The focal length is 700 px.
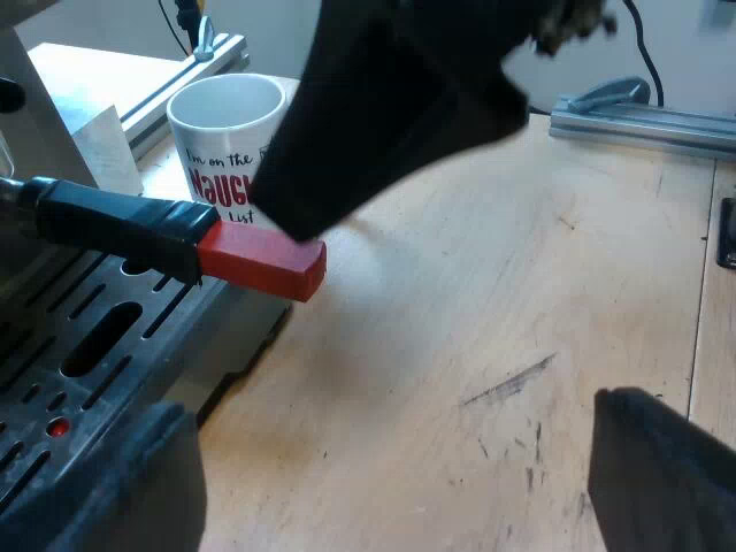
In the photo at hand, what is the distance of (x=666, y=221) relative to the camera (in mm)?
511

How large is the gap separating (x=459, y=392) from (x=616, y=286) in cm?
14.0

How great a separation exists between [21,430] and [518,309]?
289 millimetres

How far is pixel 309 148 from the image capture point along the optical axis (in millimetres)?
200

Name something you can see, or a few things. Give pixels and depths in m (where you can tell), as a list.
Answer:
- white mug (224,127)
- drip tray (81,334): 0.372 m

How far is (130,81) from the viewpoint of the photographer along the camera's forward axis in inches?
28.29

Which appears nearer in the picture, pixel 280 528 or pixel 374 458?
pixel 280 528

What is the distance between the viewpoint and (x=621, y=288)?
0.461 m

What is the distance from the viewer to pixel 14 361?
360 mm

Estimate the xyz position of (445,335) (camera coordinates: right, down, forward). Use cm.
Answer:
(4.3, 2.6, 43.6)

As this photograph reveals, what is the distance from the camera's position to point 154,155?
608 mm

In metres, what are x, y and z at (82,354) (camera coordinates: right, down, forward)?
(-0.153, 0.032, 0.366)

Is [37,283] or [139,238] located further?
[37,283]

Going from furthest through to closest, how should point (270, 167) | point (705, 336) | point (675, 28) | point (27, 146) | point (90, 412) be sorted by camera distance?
1. point (675, 28)
2. point (705, 336)
3. point (27, 146)
4. point (90, 412)
5. point (270, 167)

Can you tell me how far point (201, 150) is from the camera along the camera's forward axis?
46.2 cm

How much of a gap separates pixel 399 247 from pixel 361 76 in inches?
12.71

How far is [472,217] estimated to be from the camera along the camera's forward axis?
52.5 centimetres

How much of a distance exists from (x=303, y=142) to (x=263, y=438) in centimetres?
22.7
